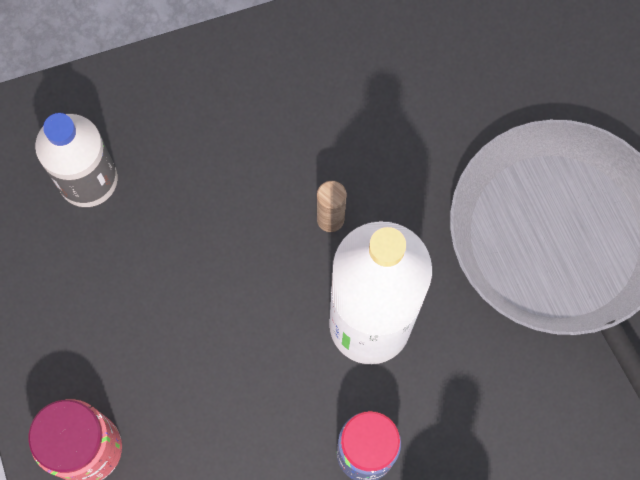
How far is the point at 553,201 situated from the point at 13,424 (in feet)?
2.07

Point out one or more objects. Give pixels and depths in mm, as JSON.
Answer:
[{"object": "cylinder", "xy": [331, 206], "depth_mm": 1203}]

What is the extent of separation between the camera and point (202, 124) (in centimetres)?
132.0

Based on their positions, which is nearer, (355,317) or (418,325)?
(355,317)

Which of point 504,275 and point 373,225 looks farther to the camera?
point 504,275

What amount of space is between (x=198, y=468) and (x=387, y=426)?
226mm

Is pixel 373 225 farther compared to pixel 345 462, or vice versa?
pixel 345 462

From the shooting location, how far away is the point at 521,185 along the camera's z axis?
129.8cm

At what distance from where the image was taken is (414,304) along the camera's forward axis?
102.3 centimetres

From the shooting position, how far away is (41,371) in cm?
124.1

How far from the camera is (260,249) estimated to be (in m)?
1.28

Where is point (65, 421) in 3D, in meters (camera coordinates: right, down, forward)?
(-0.242, 0.173, 1.108)

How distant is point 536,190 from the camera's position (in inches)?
51.03

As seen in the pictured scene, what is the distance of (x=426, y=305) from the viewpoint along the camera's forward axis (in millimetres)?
1263

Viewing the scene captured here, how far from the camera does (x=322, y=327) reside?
125.6cm

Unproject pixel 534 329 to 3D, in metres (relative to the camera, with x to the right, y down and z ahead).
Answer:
(0.223, 0.093, 1.210)

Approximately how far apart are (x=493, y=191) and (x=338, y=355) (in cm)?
25.3

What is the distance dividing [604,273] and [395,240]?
39.9 cm
